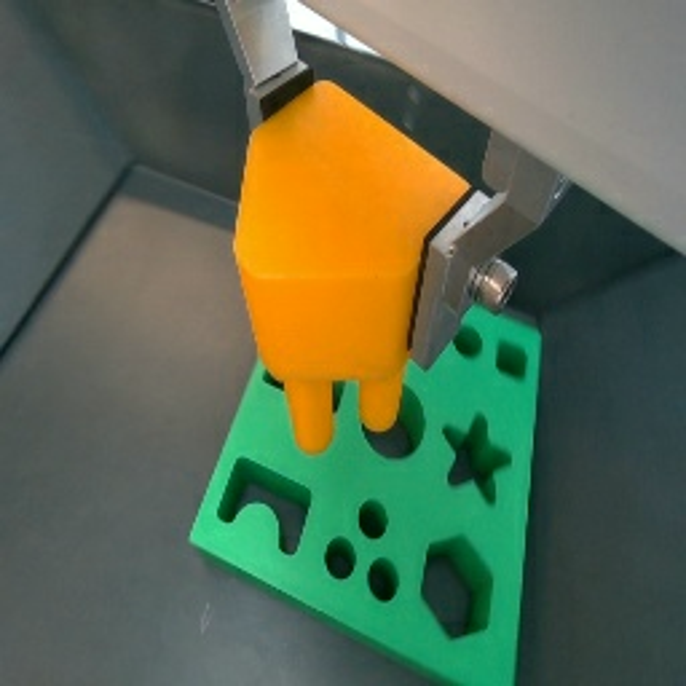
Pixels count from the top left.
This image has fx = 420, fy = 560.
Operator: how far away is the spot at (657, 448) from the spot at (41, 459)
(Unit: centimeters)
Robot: It comes to 50.0 cm.
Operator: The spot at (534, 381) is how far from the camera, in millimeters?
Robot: Close to 359 mm.
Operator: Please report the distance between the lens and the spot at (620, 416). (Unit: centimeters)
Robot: About 34.0 cm from the camera.
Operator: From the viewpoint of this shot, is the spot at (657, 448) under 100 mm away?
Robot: No.
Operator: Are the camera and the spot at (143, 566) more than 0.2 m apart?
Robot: Yes.
